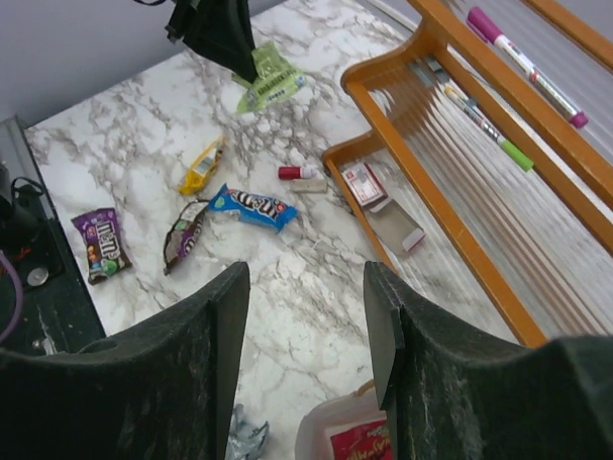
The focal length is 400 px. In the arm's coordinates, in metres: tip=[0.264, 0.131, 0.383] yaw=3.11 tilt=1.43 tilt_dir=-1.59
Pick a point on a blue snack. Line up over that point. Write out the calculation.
Blue snack: at (254, 209)
Going straight down, the gripper lands at: (344, 400)
Offset right in the picture ≈ -0.114 m
Offset up in the picture ≈ 0.244 m
Picture right, in the arm's axes = (cos(yaw), sin(yaw)) = (cos(3.11), sin(3.11)) = (-1.000, 0.032)
Picture up, in the arm's axes = (-sin(yaw), cos(yaw)) = (-0.032, -1.000)
Move = offset right × picture right + offset up × picture up = -0.114 × (-1.000, 0.032) + 0.244 × (-0.032, -1.000) = (0.106, -0.248) m
Target = tip + move = (0.264, 0.131) + (0.106, -0.248) = (0.370, -0.117) m
Length of the move = √(0.106² + (-0.248)²) = 0.270 m
Lined up before the move (within 0.02 m)? 0.270 ≥ 0.02, so no
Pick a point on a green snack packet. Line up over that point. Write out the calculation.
Green snack packet: at (279, 81)
Going straight down, the gripper lands at: (344, 400)
Offset right in the picture ≈ -0.051 m
Offset up in the picture ≈ 0.296 m
Picture right, in the arm's axes = (cos(yaw), sin(yaw)) = (cos(3.11), sin(3.11)) = (-1.000, 0.032)
Picture up, in the arm's axes = (-sin(yaw), cos(yaw)) = (-0.032, -1.000)
Move = offset right × picture right + offset up × picture up = -0.051 × (-1.000, 0.032) + 0.296 × (-0.032, -1.000) = (0.042, -0.298) m
Target = tip + move = (0.264, 0.131) + (0.042, -0.298) = (0.306, -0.167) m
Length of the move = √(0.042² + (-0.298)²) = 0.301 m
Lined up before the move (within 0.02 m)? 0.301 ≥ 0.02, so no
